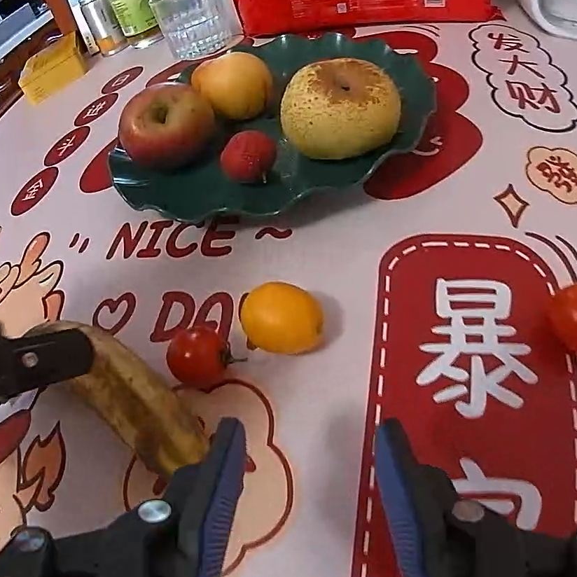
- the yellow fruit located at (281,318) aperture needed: 1.5 inches
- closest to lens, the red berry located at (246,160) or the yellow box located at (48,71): the red berry
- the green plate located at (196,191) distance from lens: 10.3 inches
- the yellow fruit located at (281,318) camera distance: 7.0 inches
